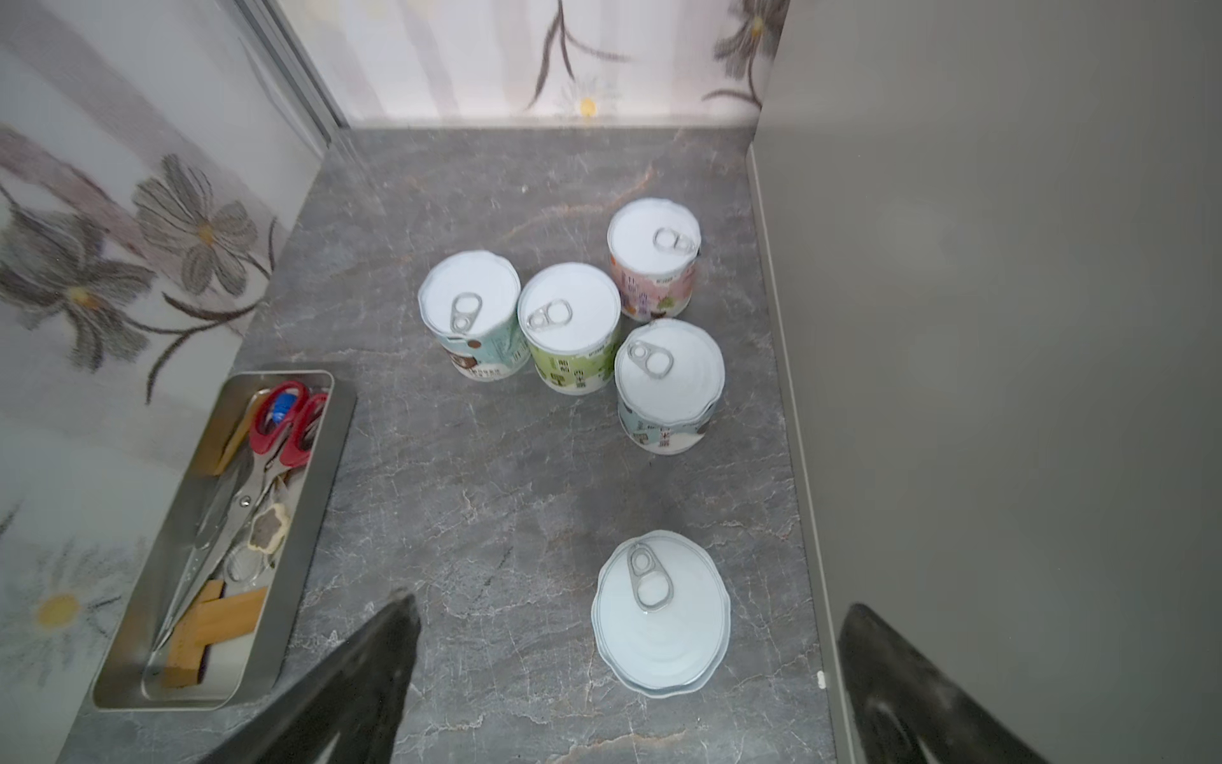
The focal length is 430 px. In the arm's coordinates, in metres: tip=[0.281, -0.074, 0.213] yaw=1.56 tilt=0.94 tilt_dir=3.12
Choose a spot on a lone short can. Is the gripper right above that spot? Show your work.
Lone short can: at (660, 615)
Where the gripper would land: (618, 616)
Offset right in the image: about 0.023 m
Offset up in the image: about -0.001 m
Image right, in the arm's axes = (cos(yaw), sin(yaw)) = (cos(1.56), sin(1.56)) = (0.011, 1.000)
Image up, in the arm's axes = (-sin(yaw), cos(yaw)) = (-1.000, 0.011)
Move = offset right * image right + offset up * image up = 0.023 * (0.011, 1.000) + (-0.001) * (-1.000, 0.011) = (0.001, 0.023) m
New position = tip + move = (0.281, -0.074) + (0.001, 0.023) = (0.282, -0.051) m
Length of the move = sqrt(0.001^2 + 0.023^2) = 0.023 m
Lined up (within 0.02 m)? 0.023 >= 0.02, so no
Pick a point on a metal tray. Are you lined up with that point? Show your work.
Metal tray: at (317, 503)
Where the gripper would land: (618, 616)
Offset right in the image: about -0.213 m
Offset up in the image: about 0.067 m
Image right, in the arm's axes = (cos(yaw), sin(yaw)) = (cos(1.56), sin(1.56)) = (0.011, 1.000)
Image up, in the arm's axes = (-sin(yaw), cos(yaw)) = (-1.000, 0.011)
Move = offset right * image right + offset up * image up = -0.213 * (0.011, 1.000) + 0.067 * (-1.000, 0.011) = (-0.069, -0.212) m
New position = tip + move = (0.281, -0.074) + (-0.069, -0.212) = (0.212, -0.286) m
Length of the move = sqrt((-0.069)^2 + (-0.212)^2) = 0.223 m
Lined up (within 0.02 m)? 0.223 >= 0.02, so no
